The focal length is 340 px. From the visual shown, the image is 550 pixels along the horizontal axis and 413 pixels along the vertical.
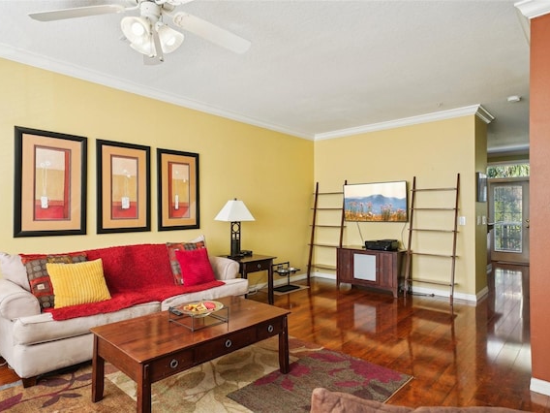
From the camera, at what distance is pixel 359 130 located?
586 centimetres

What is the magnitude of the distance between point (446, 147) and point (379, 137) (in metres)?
1.07

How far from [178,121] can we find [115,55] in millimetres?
1233

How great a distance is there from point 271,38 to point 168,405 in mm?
2818

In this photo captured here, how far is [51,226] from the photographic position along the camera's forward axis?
3.29 metres

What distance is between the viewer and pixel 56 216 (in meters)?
3.32

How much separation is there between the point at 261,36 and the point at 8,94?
232 cm

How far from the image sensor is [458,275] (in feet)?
16.0

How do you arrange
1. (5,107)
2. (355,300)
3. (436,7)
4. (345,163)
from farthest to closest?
(345,163), (355,300), (5,107), (436,7)

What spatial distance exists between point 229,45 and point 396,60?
176cm

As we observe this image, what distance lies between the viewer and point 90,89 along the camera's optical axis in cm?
357

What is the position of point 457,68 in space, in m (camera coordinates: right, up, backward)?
(1.84, 1.39, -3.46)

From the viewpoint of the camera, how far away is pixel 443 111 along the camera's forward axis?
4.94 metres

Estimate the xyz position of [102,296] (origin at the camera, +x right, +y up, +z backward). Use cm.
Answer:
(-149, -77, -296)

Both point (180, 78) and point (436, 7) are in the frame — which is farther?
point (180, 78)

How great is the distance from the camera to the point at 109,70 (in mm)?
3501

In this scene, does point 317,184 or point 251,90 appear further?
point 317,184

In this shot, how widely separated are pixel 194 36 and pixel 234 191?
247 centimetres

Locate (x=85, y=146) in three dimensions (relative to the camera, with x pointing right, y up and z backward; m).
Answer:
(-1.93, 0.61, -3.51)

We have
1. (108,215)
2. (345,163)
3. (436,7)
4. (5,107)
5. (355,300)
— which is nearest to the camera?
(436,7)

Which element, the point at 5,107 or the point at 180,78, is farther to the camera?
the point at 180,78

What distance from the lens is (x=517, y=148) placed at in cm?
747

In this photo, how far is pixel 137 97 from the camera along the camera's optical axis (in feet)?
12.9
